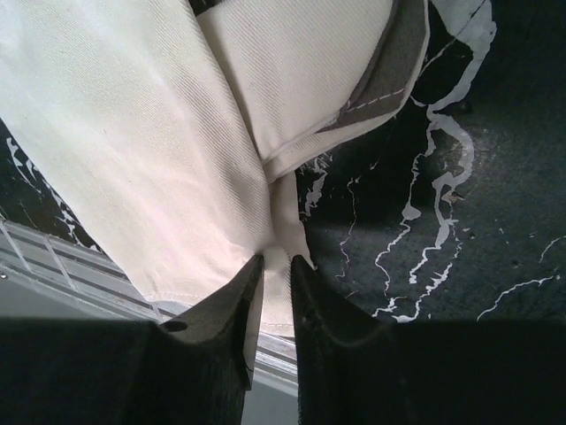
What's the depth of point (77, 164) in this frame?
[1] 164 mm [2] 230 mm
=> [1]
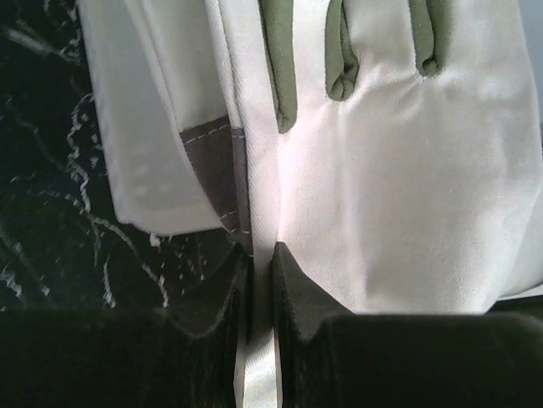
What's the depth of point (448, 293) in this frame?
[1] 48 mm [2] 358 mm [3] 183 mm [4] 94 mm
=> [3]
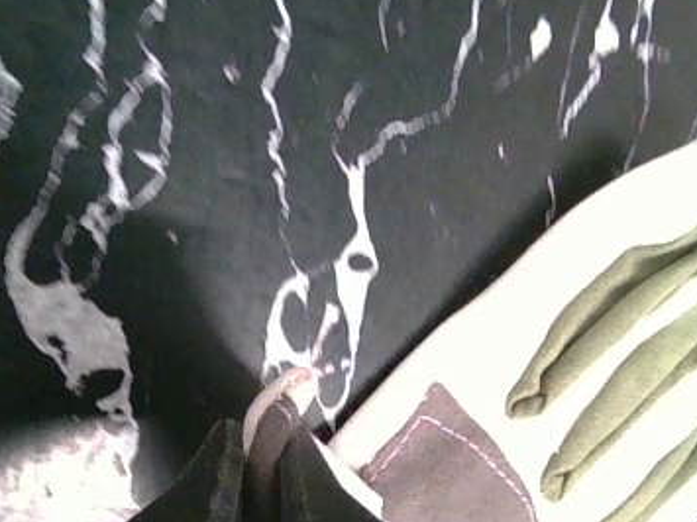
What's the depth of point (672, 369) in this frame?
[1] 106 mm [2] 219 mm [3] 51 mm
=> [2]
